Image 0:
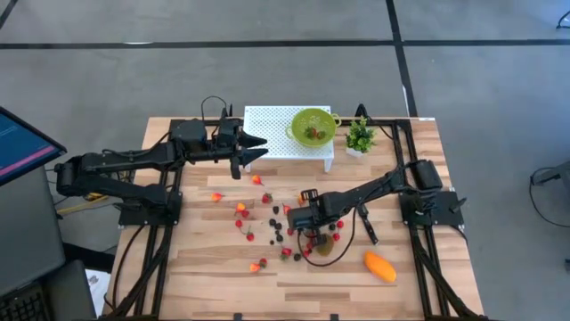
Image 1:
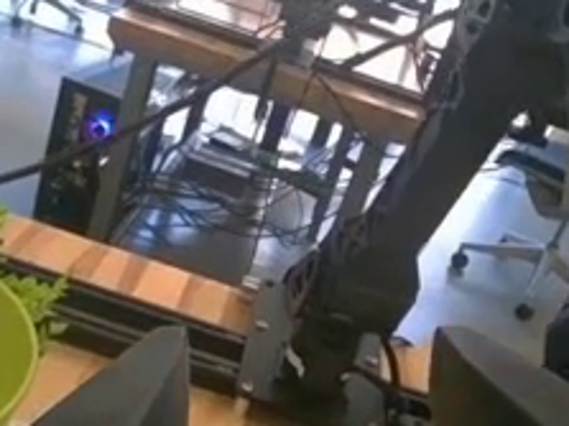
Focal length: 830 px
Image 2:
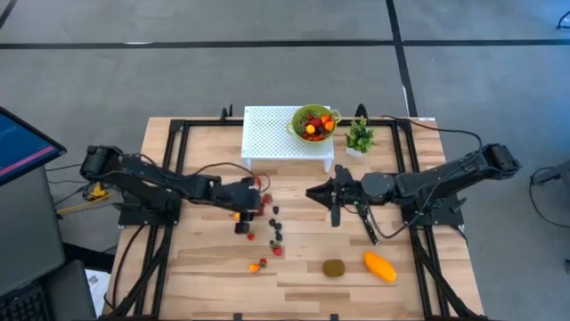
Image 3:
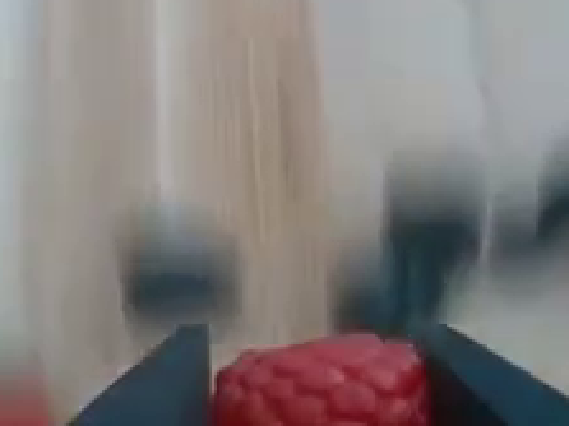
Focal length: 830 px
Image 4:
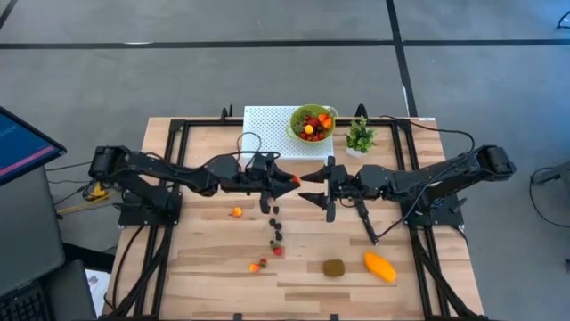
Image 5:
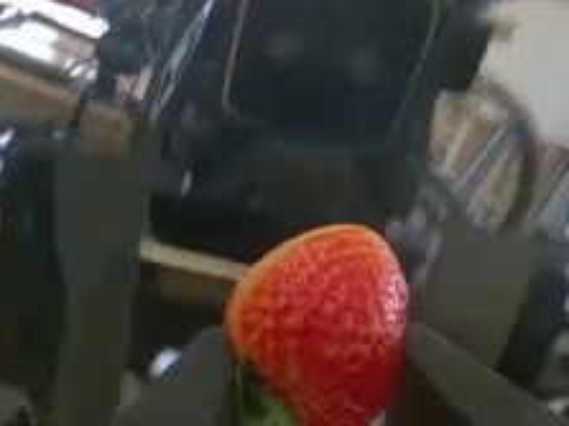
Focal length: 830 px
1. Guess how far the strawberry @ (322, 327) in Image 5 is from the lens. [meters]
Approximately 0.09 m
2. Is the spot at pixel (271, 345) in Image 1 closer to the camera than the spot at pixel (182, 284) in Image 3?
No
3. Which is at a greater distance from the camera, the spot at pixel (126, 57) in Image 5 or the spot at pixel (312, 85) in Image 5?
The spot at pixel (126, 57) in Image 5
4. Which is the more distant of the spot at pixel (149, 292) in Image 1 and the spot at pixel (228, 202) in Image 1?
The spot at pixel (228, 202) in Image 1
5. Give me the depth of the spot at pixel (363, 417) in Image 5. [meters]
Approximately 0.09 m
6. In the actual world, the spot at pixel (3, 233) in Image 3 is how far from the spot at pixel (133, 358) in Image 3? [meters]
Approximately 0.05 m
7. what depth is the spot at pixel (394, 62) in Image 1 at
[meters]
Approximately 2.21 m
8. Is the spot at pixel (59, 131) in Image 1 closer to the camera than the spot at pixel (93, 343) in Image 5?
No
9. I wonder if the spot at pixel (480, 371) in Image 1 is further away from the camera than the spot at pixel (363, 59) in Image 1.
No
